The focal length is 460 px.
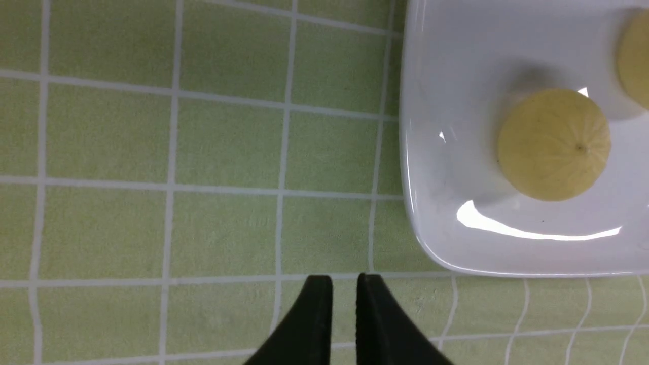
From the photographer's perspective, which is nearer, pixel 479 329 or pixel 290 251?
pixel 290 251

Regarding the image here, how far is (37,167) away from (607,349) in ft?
1.065

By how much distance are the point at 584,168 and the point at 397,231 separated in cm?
9.6

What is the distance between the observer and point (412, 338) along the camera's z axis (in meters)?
0.084

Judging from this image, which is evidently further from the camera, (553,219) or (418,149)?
(553,219)

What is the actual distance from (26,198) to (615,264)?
0.982ft

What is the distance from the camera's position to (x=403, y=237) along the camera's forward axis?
0.230 meters

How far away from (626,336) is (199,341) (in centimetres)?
26.3

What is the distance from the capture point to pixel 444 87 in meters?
0.225

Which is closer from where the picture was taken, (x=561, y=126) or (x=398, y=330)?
(x=398, y=330)

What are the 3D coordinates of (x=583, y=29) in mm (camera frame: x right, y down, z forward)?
(140, -87, 251)

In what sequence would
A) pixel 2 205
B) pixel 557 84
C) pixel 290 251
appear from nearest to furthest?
pixel 2 205 → pixel 290 251 → pixel 557 84

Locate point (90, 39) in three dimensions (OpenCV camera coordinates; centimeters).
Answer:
(-9.0, -5.7, 17.6)

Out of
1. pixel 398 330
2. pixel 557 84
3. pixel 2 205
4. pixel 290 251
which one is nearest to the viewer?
pixel 398 330

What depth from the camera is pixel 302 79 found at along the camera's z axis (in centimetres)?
20.5

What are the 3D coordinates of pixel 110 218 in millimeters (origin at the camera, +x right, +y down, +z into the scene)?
(-87, 12, 184)

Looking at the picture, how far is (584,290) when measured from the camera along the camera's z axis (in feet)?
0.901

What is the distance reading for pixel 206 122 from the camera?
19.3 centimetres

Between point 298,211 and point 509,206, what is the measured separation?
117 mm

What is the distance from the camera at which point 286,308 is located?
8.41 inches

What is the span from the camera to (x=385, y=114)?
22.0 centimetres

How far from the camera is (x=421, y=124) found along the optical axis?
0.222 m

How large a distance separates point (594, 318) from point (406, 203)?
156 mm
